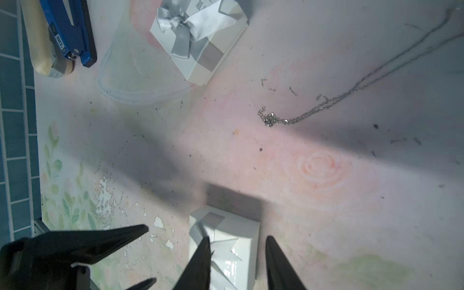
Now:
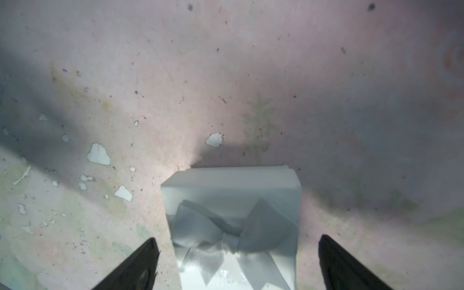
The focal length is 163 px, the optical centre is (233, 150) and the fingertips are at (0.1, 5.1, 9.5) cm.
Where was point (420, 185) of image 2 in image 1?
[321, 240]
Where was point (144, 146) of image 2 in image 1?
[177, 217]
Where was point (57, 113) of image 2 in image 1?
[142, 202]
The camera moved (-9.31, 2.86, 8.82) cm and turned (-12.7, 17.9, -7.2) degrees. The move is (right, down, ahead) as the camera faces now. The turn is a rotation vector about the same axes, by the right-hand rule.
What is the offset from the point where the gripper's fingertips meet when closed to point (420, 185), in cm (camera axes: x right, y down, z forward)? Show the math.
Match in image 1: (321, 240)
Lens distortion: small
Corrected for the turn = (321, 240) rotated by (12.7, -17.9, 7.2) degrees = (251, 197)
Disparity in x = 251 − 420 = -169 px
Pixels from centre = 251 − 233 = 18 px
Depth = (focal length × move right − pixels from centre × move ahead) / disparity = (163 × (-9.31) − 18 × 8.82) / (-169) = (-1517.53 − 158.76) / (-169) = -1676.29 / (-169) = 9.9 cm
Right of the camera = (x − centre x) × depth / focal length = (420 − 233) × 9.9 / 163 = 11.4 cm
Down from the camera = (y − centre y) × depth / focal length = (185 − 150) × 9.9 / 163 = 2.1 cm
From the fingertips = (right, down, depth) − fingertips = (11.4, 2.1, 9.9) − (0.1, 5.1, 9.5) = (11.3, -3.0, 0.4) cm
Between the fingers? no
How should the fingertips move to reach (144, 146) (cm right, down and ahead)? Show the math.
Match in image 1: (177, 217)
Lens distortion: small
Corrected for the turn = (177, 217) rotated by (12.7, -17.9, 7.2) degrees = (110, 174)
Disparity in x = 110 − 144 = -34 px
Pixels from centre = 110 − 233 = -123 px
Depth = (focal length × move right − pixels from centre × move ahead) / disparity = (163 × (-9.31) − (-123) × 8.82) / (-34) = (-1517.53 − (-1084.86)) / (-34) = -432.67 / (-34) = 12.7 cm
Right of the camera = (x − centre x) × depth / focal length = (144 − 233) × 12.7 / 163 = -6.9 cm
Down from the camera = (y − centre y) × depth / focal length = (146 − 150) × 12.7 / 163 = -0.3 cm
From the fingertips = (right, down, depth) − fingertips = (-6.9, -0.3, 12.7) − (0.1, 5.1, 9.5) = (-7.0, -5.4, 3.2) cm
Between the fingers? no
